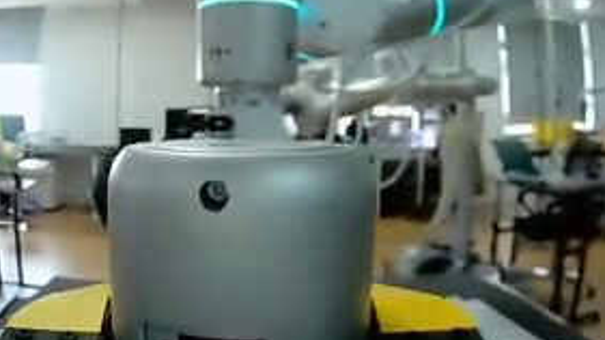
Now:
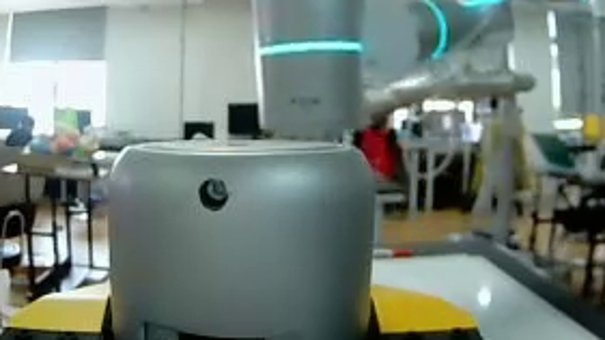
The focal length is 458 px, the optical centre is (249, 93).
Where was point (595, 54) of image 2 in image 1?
[549, 59]
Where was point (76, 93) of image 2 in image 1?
[9, 98]
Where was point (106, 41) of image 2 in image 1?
[41, 44]
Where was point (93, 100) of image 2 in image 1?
[27, 105]
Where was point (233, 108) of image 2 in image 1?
[171, 113]
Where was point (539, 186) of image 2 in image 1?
[499, 193]
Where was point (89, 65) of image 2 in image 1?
[23, 69]
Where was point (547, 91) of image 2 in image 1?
[499, 96]
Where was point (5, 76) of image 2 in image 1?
out of view
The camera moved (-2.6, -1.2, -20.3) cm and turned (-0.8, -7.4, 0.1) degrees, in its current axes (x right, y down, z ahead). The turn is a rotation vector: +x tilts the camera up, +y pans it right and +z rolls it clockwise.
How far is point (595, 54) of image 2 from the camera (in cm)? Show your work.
Same point in image 1: (549, 59)
Lens distortion: too large to triangulate
Estimated depth ≈ 387.8 cm
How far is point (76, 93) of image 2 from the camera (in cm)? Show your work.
Same point in image 1: (9, 98)
Lens distortion: too large to triangulate
Estimated depth ≈ 504.5 cm
